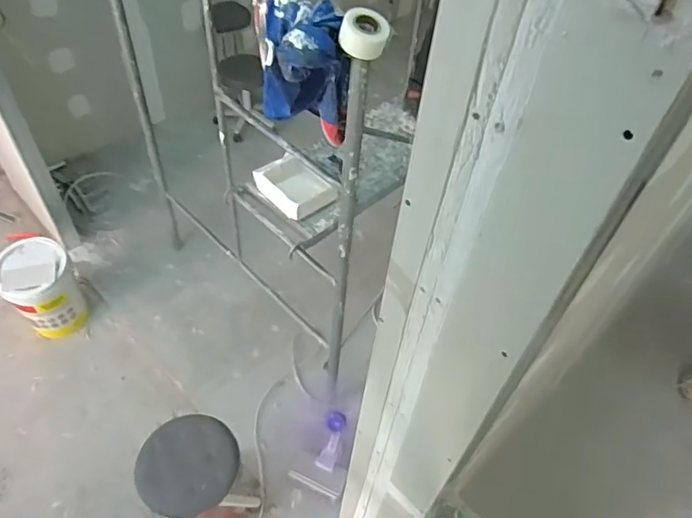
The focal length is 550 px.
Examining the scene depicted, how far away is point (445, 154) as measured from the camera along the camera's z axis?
1.761 feet

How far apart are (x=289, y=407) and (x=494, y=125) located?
2.12 metres

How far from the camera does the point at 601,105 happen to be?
0.40m

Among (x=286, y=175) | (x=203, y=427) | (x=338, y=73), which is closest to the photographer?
(x=338, y=73)

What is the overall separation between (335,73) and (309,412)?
59.74 inches

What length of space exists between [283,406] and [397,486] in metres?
1.39

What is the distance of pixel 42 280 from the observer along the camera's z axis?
251.0cm

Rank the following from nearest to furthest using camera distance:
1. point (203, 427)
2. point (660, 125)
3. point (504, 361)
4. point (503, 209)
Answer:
point (660, 125)
point (503, 209)
point (504, 361)
point (203, 427)

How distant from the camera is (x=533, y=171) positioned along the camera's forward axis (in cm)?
47.3

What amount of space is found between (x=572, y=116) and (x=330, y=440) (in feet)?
6.46

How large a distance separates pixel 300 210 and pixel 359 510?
41.09 inches

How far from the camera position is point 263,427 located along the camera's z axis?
2421 mm

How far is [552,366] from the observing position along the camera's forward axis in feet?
8.11

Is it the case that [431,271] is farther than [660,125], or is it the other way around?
[431,271]

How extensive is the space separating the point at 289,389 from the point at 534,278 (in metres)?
2.05

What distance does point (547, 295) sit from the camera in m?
0.53

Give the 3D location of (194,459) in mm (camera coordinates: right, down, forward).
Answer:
(-518, 686, 1882)

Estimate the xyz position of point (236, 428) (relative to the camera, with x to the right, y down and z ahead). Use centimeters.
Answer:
(-50.2, 77.2, 251.3)

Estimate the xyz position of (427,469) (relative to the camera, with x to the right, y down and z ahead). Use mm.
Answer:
(141, 364, 951)

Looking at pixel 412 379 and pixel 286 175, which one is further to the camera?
pixel 286 175

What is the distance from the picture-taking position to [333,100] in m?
1.36

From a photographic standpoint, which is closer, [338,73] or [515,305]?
[515,305]

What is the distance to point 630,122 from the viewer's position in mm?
388
